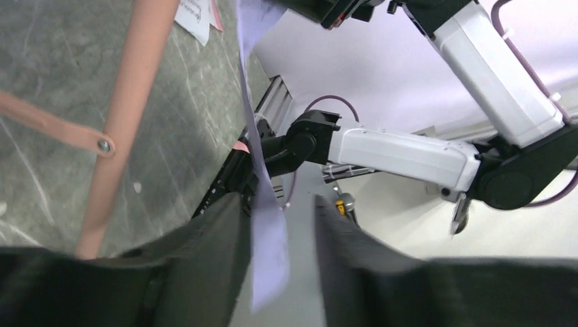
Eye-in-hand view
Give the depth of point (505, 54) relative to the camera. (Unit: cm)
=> 32.7 cm or so.
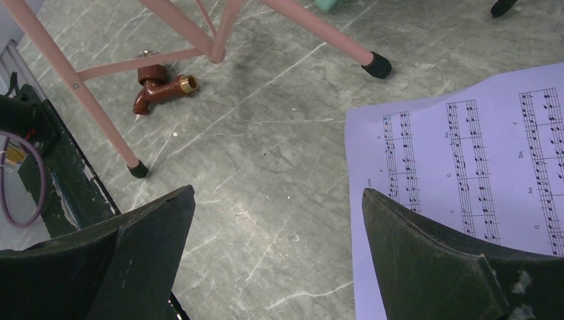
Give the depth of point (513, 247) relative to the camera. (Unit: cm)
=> 21.1 cm or so.
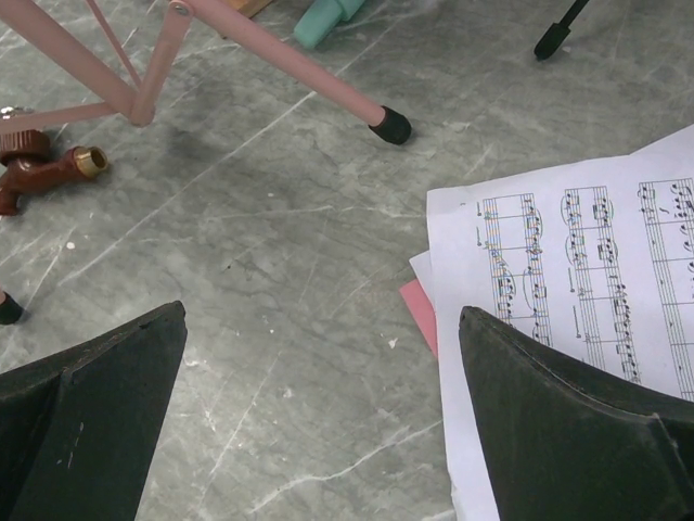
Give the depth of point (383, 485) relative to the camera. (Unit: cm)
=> 26.9 cm or so.
